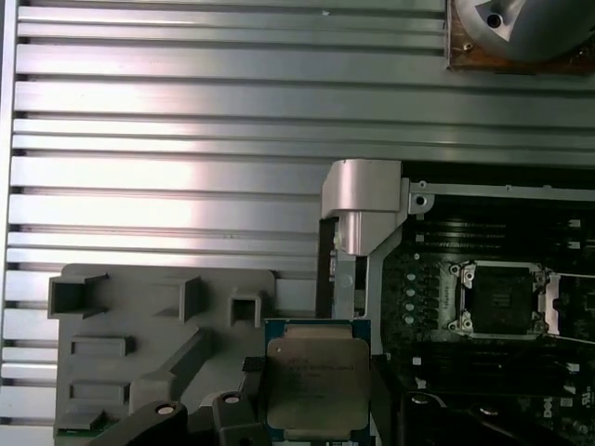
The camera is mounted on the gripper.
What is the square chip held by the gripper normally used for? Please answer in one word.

Computing

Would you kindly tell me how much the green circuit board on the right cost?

I'm sorry, but the photo doesn't show what the circuit board cost.

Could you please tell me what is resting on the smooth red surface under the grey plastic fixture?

The surface under the grey fixture is actually silvery, ridged metal rather than smooth and red.

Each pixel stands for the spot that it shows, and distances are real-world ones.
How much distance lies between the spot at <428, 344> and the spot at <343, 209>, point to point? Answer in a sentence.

The spot at <428, 344> and the spot at <343, 209> sit about 21.4 cm from each other.

